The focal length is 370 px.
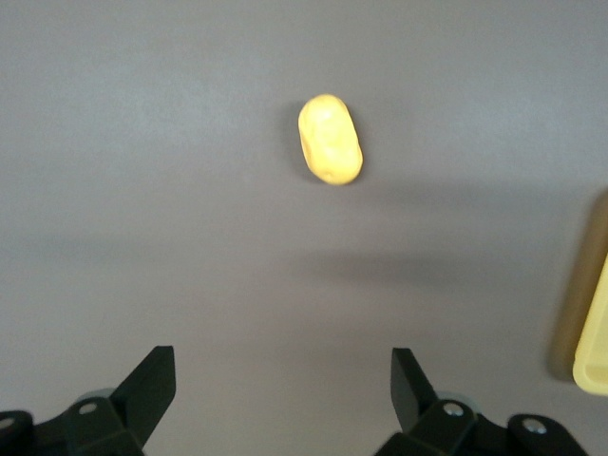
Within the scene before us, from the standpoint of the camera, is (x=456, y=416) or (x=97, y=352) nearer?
(x=456, y=416)

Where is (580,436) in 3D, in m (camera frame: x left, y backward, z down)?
(-0.362, -0.484, 0.270)

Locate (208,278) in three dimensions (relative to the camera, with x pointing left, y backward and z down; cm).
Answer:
(11.9, -44.7, 5.7)

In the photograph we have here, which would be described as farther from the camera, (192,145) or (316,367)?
(316,367)

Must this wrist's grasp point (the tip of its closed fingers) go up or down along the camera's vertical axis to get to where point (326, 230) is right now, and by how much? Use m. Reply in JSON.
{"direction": "up", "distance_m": 0.064}

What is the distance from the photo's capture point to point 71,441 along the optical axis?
91 millimetres

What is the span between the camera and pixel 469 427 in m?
0.097

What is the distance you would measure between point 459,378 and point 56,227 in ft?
1.747

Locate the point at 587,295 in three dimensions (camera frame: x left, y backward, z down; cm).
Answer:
(-34.2, -44.5, 7.8)

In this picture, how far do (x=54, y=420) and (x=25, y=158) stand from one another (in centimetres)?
42.4

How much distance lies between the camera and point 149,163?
42.0 centimetres

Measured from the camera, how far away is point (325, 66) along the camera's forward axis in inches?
15.57

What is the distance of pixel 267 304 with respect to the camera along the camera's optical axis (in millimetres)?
453

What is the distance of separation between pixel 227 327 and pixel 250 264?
0.088m

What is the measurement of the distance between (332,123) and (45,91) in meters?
0.324

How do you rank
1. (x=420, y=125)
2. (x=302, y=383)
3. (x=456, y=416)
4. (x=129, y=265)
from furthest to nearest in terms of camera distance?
(x=302, y=383) → (x=129, y=265) → (x=420, y=125) → (x=456, y=416)

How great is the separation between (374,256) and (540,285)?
206mm

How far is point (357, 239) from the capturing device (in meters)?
0.434

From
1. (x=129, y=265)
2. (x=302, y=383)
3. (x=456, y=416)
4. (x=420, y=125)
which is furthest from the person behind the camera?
(x=302, y=383)

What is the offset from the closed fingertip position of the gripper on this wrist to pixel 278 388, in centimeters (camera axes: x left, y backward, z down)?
(2.6, -31.2, 14.0)

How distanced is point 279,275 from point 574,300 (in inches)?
14.22

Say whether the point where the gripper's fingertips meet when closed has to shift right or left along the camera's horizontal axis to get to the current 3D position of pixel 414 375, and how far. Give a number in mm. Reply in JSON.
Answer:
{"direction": "right", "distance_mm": 48}

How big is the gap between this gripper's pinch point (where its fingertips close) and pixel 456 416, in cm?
8.2

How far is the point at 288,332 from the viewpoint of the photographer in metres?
0.460

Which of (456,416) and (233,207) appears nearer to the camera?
(456,416)

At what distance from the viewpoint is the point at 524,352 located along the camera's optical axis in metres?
0.461

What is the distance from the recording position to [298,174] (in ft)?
1.376
